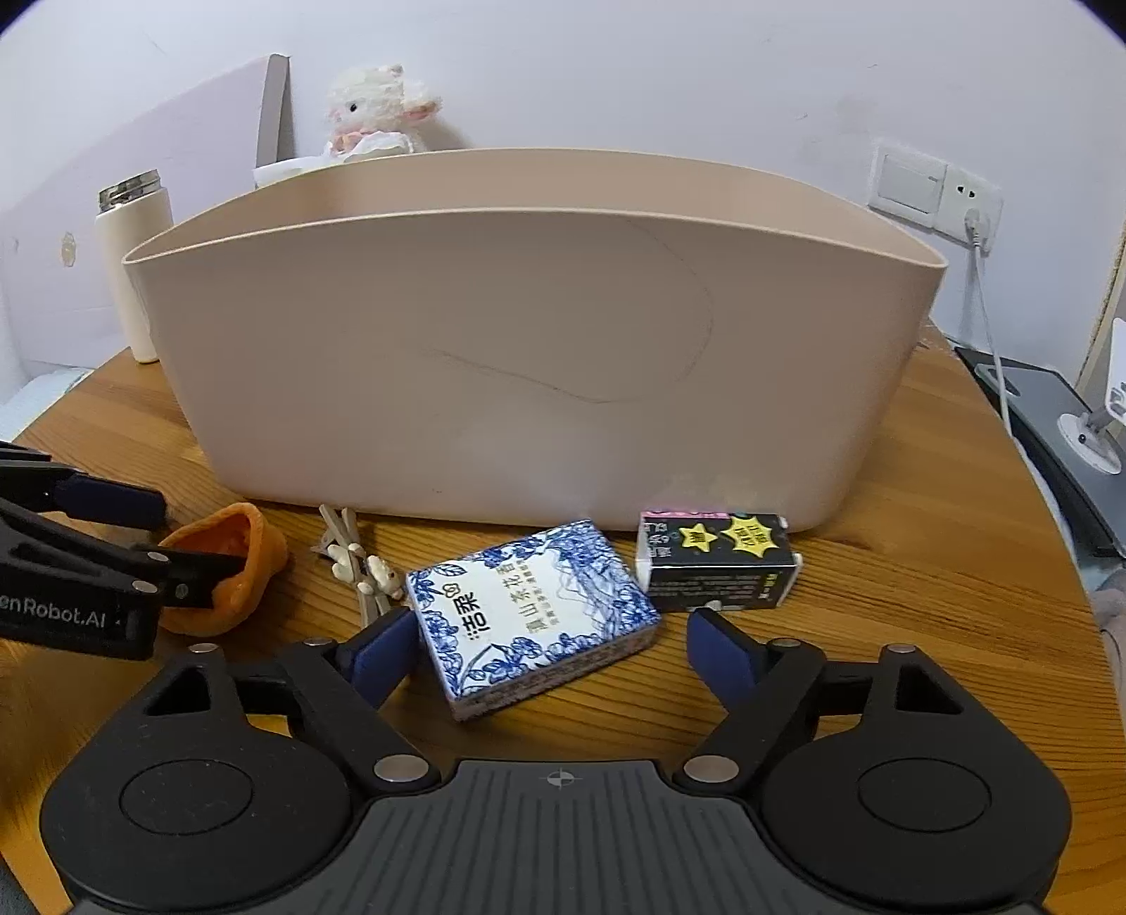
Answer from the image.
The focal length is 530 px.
Held at the same distance in front of a wrist camera, which would block more of the view, the beige bin at 475,335 or the blue-and-white box at 521,617?

the beige bin

If a gripper carried one of them right in front of its camera, which would leave less of the scene visible, the beige bin at 475,335 or the blue-and-white box at 521,617?

the beige bin

